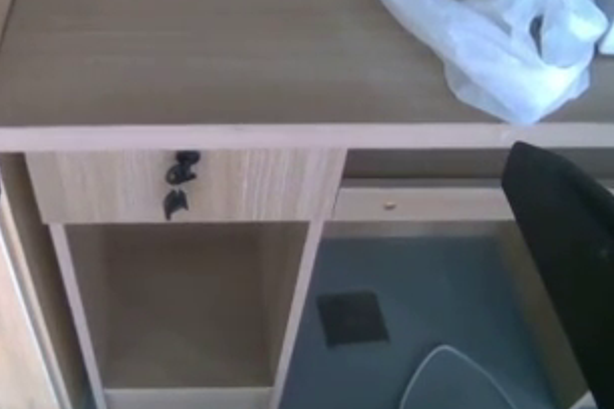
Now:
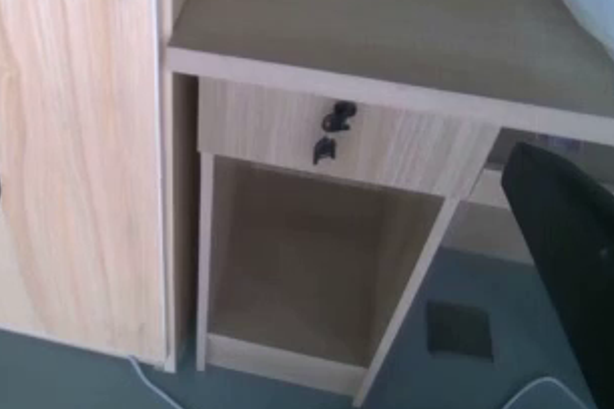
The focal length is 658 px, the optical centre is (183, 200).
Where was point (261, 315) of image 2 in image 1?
[156, 356]
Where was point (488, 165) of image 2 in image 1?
[345, 184]
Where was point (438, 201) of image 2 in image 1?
[304, 225]
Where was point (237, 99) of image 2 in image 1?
[71, 166]
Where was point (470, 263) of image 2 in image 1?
[346, 249]
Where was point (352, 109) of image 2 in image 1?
[194, 156]
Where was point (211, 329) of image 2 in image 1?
[107, 385]
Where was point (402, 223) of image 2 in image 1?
[274, 242]
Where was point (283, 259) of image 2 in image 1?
[168, 290]
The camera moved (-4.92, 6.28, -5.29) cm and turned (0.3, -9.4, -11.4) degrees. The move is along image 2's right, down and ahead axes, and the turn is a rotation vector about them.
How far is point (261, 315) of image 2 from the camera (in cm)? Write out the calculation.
In image 1: (156, 356)
Lens distortion: small
With the camera's turn undone = (156, 356) rotated by (-0.3, 9.4, 11.4) degrees = (233, 362)
Parallax in y = 362 - 315 = 47 px
Pixels from centre = 362 - 200 = 162 px
Depth = (focal length * move down - pixels from centre * move ahead) / parallax = (658 * 6.28 - 162 * (-5.29)) / 47 = (4132.24 - (-856.98)) / 47 = 4989.22 / 47 = 106.2 cm
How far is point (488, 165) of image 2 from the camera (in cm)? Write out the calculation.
In image 1: (345, 184)
Lens distortion: small
With the camera's turn undone = (345, 184) rotated by (-0.3, 9.4, 11.4) degrees = (464, 232)
Parallax in y = 232 - 165 = 67 px
Pixels from centre = 232 - 200 = 32 px
Depth = (focal length * move down - pixels from centre * move ahead) / parallax = (658 * 6.28 - 32 * (-5.29)) / 67 = (4132.24 - (-169.28)) / 67 = 4301.52 / 67 = 64.2 cm
